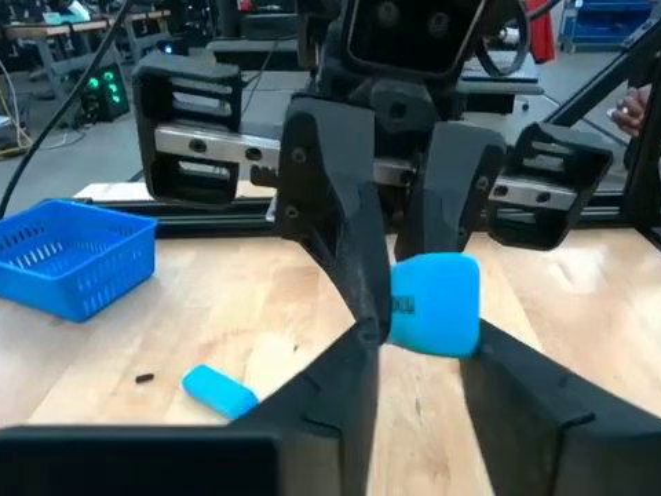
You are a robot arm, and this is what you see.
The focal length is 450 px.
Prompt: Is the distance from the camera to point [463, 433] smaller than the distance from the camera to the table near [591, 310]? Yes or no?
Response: yes

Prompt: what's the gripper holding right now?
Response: a small, bright blue block-like object

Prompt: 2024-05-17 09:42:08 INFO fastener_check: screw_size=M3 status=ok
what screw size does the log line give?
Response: M3

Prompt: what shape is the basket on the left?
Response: it's roughly rectangular with an open top.

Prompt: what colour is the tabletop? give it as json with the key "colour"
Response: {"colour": "light brown"}

